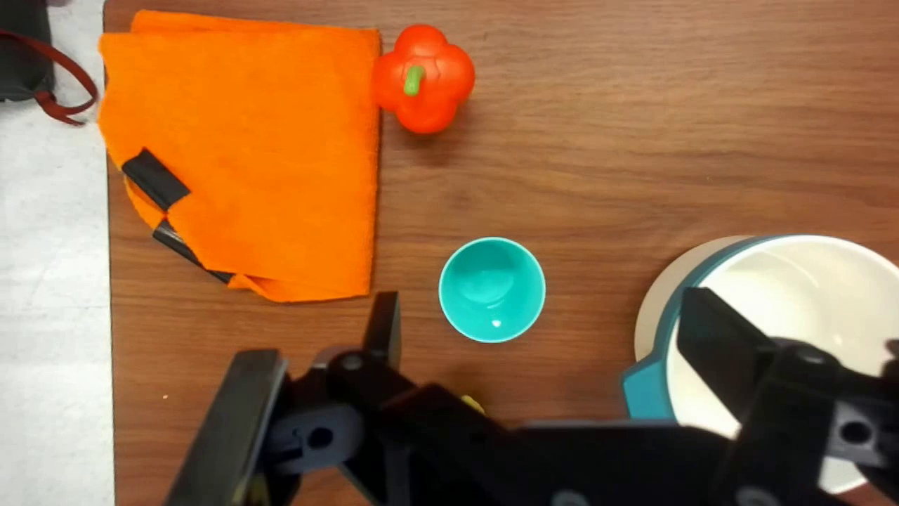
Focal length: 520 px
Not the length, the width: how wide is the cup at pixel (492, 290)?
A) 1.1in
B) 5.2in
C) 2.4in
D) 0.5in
C

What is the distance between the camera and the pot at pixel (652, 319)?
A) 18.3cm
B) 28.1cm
B

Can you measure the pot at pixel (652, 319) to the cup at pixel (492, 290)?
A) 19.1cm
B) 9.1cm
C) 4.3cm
B

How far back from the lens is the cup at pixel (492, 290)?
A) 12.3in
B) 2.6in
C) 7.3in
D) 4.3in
A

